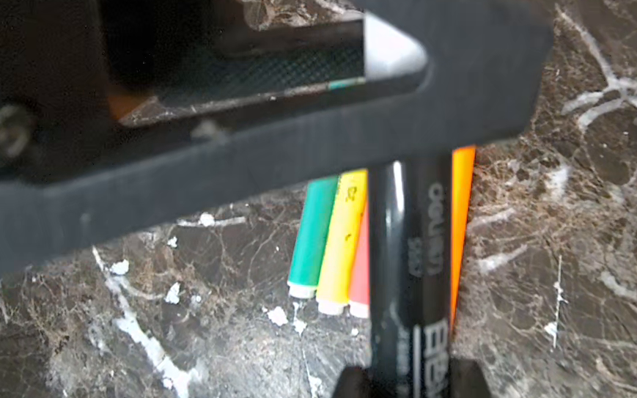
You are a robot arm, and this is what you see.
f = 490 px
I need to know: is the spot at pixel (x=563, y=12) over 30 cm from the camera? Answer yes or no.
No.
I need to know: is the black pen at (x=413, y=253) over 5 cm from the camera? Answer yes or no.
Yes.
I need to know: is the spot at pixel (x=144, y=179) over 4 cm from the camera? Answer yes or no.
Yes.
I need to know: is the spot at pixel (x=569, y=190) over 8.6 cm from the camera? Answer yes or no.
Yes.
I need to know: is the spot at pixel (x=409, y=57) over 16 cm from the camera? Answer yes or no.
No.
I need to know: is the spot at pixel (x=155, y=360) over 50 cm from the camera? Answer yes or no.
No.
